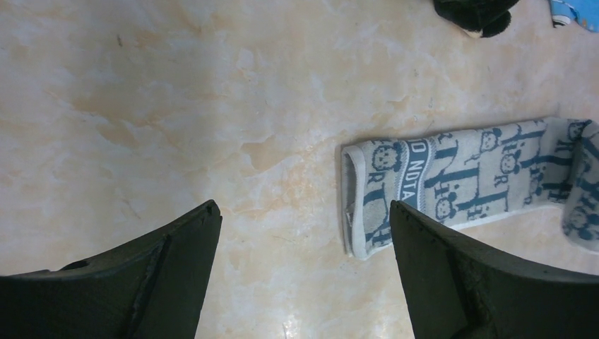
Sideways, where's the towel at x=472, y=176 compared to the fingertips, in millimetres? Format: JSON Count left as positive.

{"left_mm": -201}

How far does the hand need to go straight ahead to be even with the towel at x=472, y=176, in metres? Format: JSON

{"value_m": 0.147}

